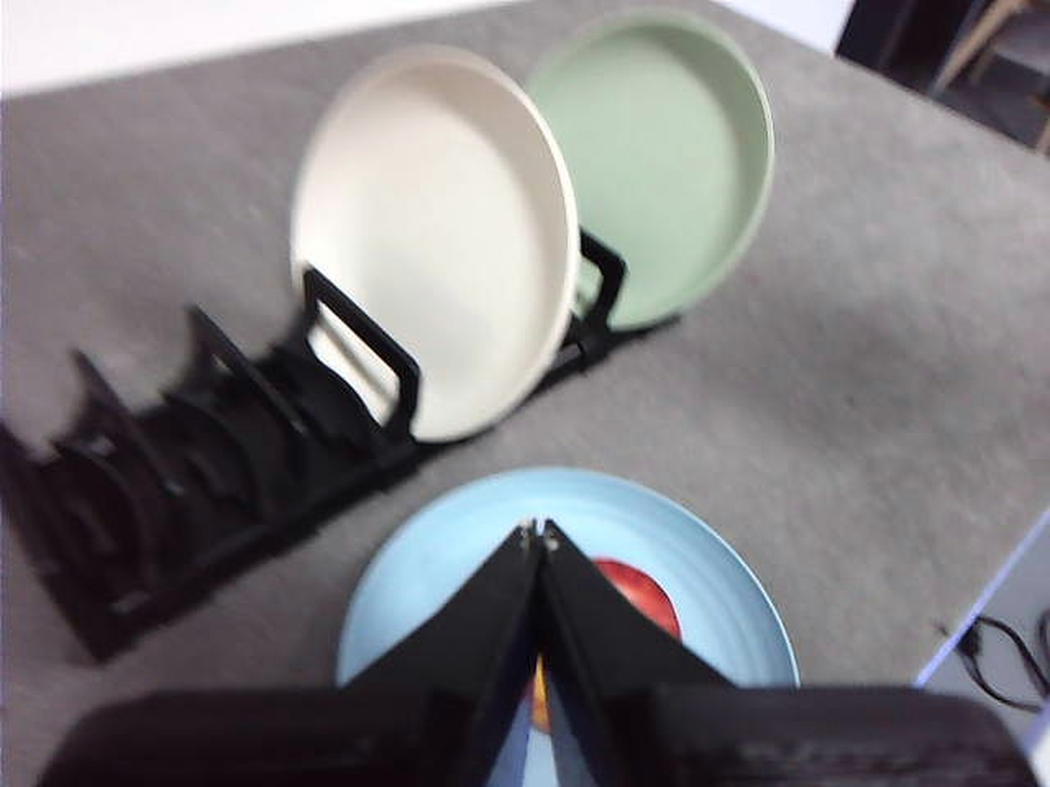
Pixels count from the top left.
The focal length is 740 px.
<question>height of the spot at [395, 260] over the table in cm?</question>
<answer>Its height is 7.1 cm.</answer>
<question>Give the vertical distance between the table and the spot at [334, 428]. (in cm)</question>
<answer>It's 1.6 cm up.</answer>
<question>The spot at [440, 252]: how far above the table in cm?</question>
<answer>Its height is 8.9 cm.</answer>
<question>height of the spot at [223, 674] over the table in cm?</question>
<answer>It's 0.0 cm up.</answer>
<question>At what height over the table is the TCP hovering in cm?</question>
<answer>The drop is 22.6 cm.</answer>
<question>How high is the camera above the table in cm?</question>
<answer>It's 34.0 cm up.</answer>
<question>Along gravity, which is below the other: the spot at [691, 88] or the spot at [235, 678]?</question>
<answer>The spot at [235, 678] is lower.</answer>
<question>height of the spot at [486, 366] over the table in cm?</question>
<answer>Its height is 6.3 cm.</answer>
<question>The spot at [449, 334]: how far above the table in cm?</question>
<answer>It's 6.0 cm up.</answer>
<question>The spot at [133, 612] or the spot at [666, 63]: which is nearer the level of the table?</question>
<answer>The spot at [133, 612] is lower.</answer>
